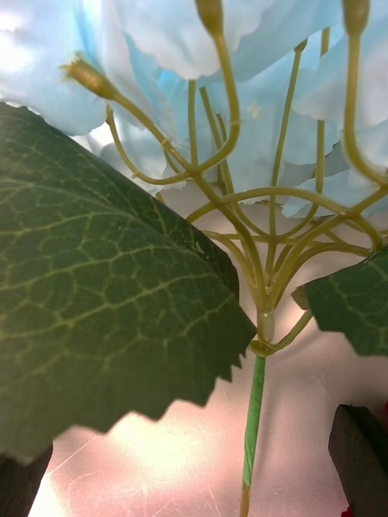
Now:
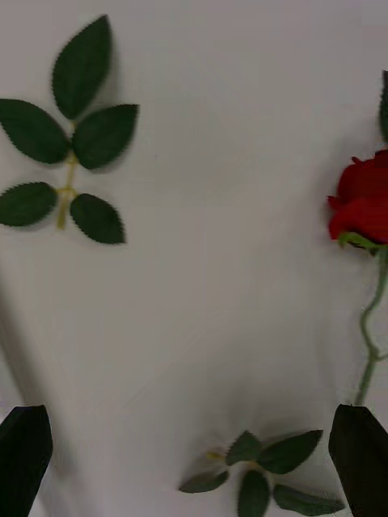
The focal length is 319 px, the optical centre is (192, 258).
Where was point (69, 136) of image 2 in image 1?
out of view
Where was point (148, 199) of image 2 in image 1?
out of view
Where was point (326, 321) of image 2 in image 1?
out of view
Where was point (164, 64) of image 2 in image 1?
out of view
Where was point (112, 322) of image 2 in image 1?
out of view
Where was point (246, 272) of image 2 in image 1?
out of view
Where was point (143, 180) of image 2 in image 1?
out of view
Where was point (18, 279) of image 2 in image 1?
out of view
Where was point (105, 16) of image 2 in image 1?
out of view
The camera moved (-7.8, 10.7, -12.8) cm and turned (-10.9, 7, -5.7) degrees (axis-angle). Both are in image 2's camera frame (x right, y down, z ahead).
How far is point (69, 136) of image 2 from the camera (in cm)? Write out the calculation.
Same point in image 1: out of view, so can't triangulate
Depth ~ 22.4 cm
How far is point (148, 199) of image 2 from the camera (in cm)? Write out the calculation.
Same point in image 1: out of view, so can't triangulate
Depth ~ 23.5 cm
